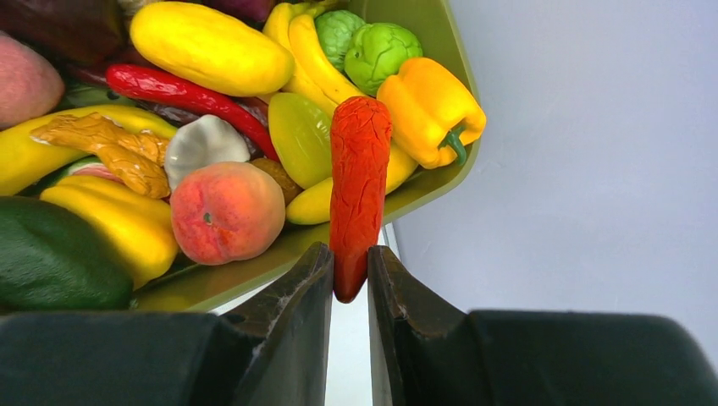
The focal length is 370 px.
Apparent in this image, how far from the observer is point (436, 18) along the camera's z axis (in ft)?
1.04

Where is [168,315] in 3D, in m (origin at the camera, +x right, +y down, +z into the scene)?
(-0.017, 0.011, 0.034)

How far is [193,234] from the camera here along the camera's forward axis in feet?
0.82

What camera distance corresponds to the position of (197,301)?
212 millimetres

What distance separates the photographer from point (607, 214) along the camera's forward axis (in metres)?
0.32

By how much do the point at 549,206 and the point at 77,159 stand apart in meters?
0.41

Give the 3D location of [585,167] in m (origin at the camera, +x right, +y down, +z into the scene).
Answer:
(0.201, -0.029, 0.317)

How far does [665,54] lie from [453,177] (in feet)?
0.55

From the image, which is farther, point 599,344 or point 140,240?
point 140,240

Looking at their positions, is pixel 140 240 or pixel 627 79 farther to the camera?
pixel 627 79

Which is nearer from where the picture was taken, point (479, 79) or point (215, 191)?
point (215, 191)

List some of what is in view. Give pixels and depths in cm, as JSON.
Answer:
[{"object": "yellow pepper", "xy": [428, 106], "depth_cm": 27.2}, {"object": "red chili", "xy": [182, 89], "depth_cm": 29.0}, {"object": "yellow squash", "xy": [203, 46], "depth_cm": 27.2}]

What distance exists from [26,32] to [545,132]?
1.316 ft

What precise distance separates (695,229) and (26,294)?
17.42 inches

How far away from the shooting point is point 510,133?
0.36m

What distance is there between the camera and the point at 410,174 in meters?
0.33

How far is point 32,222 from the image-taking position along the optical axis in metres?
0.20

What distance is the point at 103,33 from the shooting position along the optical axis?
0.829 feet
